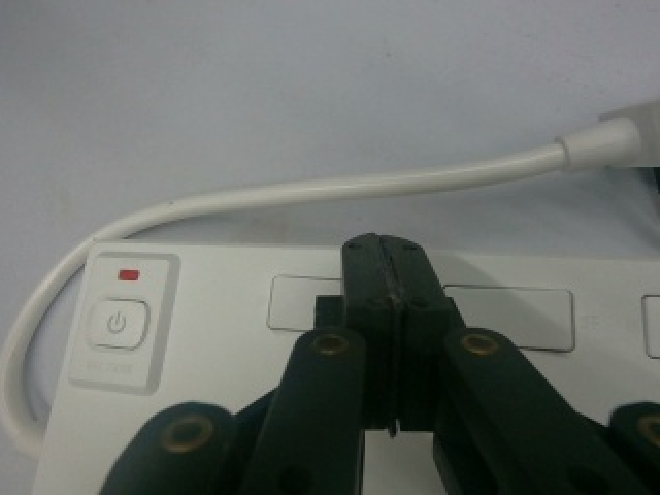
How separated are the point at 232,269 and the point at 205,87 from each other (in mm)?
88

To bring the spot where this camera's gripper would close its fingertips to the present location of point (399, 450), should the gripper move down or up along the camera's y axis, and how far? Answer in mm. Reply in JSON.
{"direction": "down", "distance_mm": 39}

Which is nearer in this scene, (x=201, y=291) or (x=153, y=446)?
(x=153, y=446)

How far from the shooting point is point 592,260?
0.101 m

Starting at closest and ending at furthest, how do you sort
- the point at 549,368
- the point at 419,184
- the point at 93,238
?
the point at 549,368
the point at 419,184
the point at 93,238

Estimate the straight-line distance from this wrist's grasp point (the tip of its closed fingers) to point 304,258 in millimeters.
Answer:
21

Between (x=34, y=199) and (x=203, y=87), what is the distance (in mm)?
82

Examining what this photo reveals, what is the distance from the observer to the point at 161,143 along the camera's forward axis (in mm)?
174

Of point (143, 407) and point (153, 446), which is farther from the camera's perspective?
point (143, 407)

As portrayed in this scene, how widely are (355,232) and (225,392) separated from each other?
0.063 meters

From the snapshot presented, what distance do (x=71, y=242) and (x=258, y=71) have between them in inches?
3.82

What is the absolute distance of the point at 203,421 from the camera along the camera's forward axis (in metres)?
0.058

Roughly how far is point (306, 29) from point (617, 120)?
11.5 centimetres

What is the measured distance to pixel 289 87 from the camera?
167mm

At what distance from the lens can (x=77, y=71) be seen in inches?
7.75

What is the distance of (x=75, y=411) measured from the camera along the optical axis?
0.126 metres

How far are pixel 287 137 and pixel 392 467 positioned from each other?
11.2 centimetres

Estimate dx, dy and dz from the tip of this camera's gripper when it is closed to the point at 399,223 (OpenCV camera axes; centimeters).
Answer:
(1.1, -1.4, 3.1)

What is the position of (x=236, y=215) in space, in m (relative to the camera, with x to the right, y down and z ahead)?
(-0.033, -0.011, 0.158)

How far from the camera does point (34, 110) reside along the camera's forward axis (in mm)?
197

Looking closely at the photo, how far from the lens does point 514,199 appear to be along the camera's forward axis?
13.5 centimetres

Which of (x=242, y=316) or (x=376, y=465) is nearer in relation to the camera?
(x=376, y=465)

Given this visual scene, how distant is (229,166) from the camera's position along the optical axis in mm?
164

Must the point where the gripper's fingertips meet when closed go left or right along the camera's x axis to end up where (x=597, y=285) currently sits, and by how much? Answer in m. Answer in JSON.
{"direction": "right", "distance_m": 0.049}

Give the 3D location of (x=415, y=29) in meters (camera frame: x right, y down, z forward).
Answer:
(0.031, -0.079, 0.160)

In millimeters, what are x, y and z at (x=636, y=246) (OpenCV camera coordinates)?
(86, 0, 124)

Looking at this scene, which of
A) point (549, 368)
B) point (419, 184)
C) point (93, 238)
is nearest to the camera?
point (549, 368)
